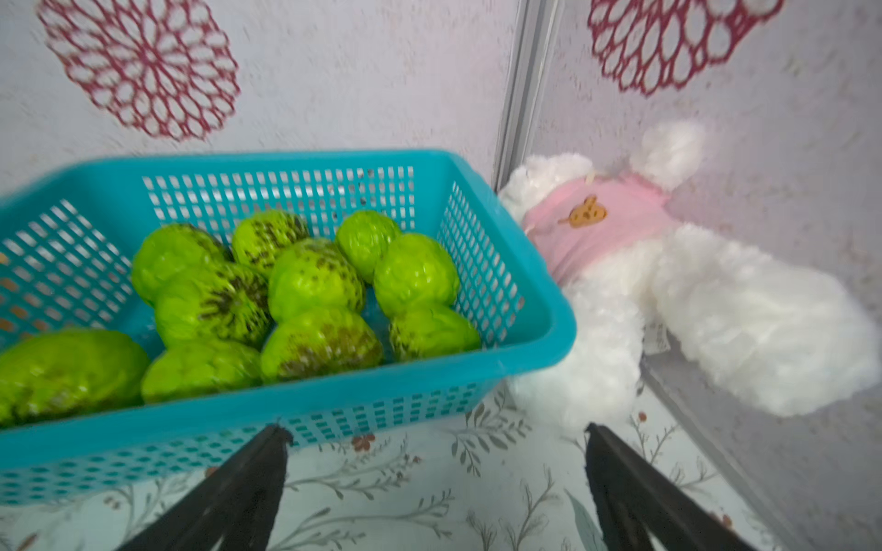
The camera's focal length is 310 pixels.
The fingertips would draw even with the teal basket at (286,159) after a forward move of 0.259 meters.
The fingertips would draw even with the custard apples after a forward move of 0.138 meters.
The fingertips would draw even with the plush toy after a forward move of 0.077 meters.
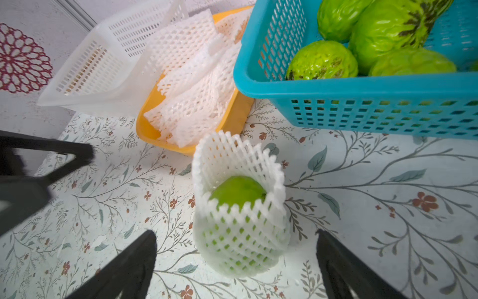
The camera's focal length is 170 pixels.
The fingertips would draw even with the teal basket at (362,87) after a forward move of 0.043 meters.
